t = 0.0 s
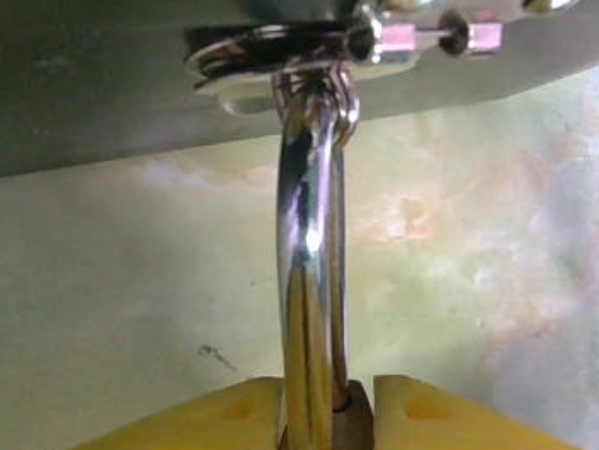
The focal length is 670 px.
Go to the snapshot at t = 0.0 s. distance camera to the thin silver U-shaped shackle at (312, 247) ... 6 cm
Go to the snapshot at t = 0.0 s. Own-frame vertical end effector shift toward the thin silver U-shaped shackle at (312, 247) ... Up
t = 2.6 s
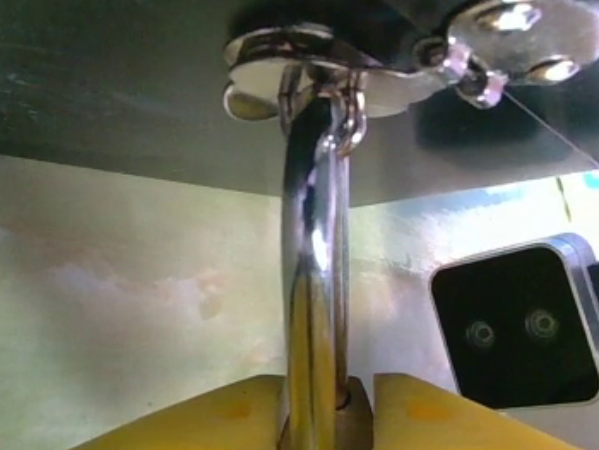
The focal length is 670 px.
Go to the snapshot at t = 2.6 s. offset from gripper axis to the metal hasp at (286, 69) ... 0 cm left / 5 cm up
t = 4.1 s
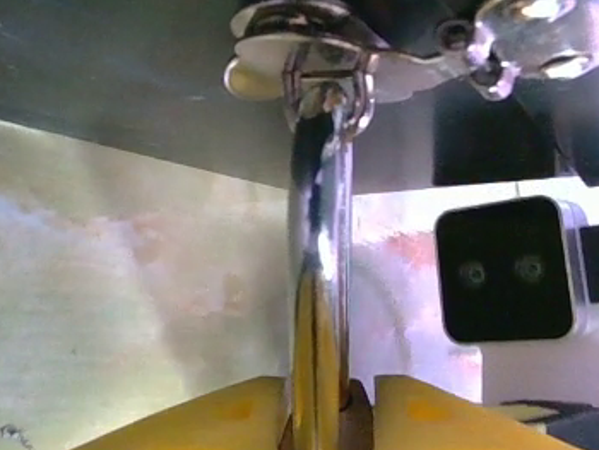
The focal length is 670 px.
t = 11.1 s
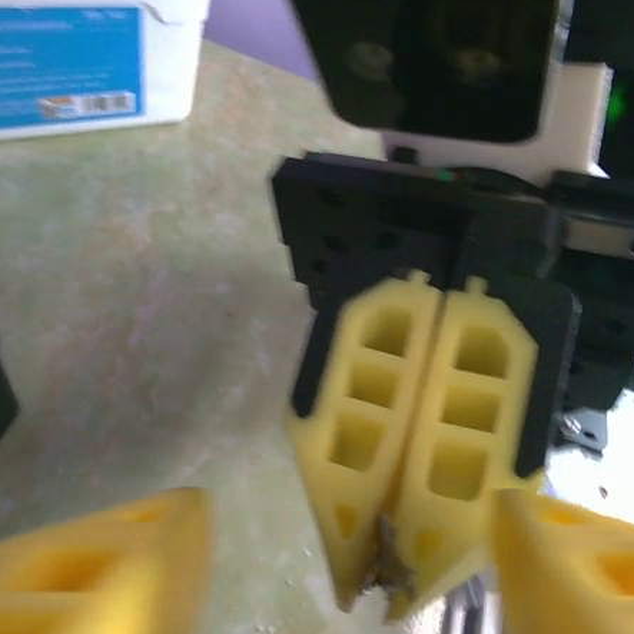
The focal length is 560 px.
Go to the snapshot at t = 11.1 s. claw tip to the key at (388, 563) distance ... 2 cm
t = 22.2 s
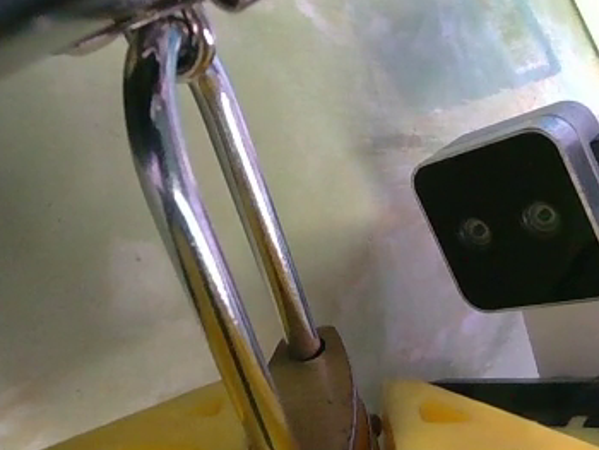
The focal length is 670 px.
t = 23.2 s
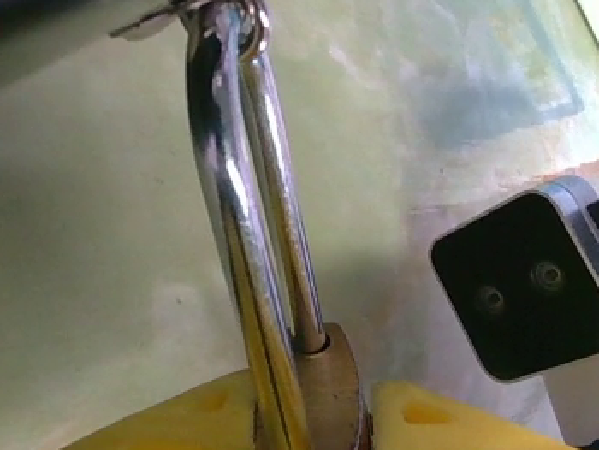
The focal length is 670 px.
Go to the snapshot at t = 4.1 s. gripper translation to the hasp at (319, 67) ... 0 cm left / 5 cm up / 1 cm back
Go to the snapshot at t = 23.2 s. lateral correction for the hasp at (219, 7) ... Left
